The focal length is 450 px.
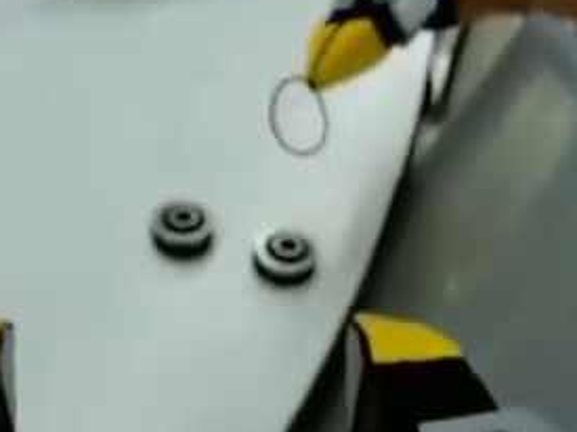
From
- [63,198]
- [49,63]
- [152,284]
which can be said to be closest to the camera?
[152,284]

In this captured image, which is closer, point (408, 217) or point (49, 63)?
point (408, 217)

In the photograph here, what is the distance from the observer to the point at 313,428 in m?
0.226

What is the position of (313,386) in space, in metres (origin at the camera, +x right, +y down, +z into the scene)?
(0.019, 0.099, 0.246)

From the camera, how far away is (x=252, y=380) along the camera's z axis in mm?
239

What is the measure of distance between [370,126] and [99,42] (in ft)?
1.326

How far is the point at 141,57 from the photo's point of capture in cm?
54.1

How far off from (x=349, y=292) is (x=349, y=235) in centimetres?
5.5

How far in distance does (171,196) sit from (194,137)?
9.1cm

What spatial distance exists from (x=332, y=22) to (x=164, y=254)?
19.2 cm

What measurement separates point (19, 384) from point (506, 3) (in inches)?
16.86

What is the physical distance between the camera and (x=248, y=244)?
12.54 inches

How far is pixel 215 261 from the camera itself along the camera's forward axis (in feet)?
0.985

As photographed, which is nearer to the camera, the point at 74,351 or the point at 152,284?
the point at 74,351

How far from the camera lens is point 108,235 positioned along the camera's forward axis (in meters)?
0.300

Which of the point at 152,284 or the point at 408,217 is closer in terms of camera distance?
the point at 152,284

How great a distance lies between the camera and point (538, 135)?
0.264 meters

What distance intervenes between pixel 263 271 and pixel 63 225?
0.149 meters

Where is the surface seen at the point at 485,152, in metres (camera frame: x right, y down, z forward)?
(0.157, -0.041, 0.327)

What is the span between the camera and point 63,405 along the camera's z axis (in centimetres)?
20.2

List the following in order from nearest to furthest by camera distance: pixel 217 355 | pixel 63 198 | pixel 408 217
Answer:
pixel 217 355 → pixel 63 198 → pixel 408 217

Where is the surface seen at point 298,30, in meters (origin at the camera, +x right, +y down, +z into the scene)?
(0.026, -0.301, 0.692)

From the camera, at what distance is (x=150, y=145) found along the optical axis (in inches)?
15.34
